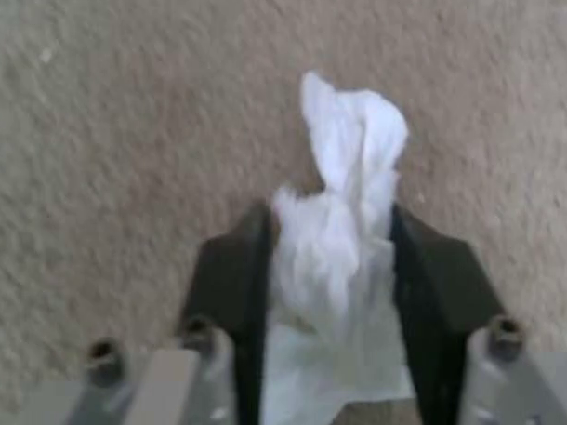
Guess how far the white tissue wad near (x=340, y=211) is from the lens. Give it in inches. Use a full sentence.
Seen from the camera, the white tissue wad near (x=340, y=211) lies at a depth of 4.6 inches.
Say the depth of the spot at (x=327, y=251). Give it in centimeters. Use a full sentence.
The z-distance from the camera to the spot at (x=327, y=251) is 11.3 centimeters.
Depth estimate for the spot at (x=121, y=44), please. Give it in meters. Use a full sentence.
The camera sees the spot at (x=121, y=44) at a depth of 0.134 meters.
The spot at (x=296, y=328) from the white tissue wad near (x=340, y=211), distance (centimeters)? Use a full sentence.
Between the spot at (x=296, y=328) and the white tissue wad near (x=340, y=211), the distance is 2.5 centimeters.
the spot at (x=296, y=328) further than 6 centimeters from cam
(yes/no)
Yes
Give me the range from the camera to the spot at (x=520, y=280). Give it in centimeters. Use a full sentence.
The depth of the spot at (x=520, y=280) is 13.2 centimeters.
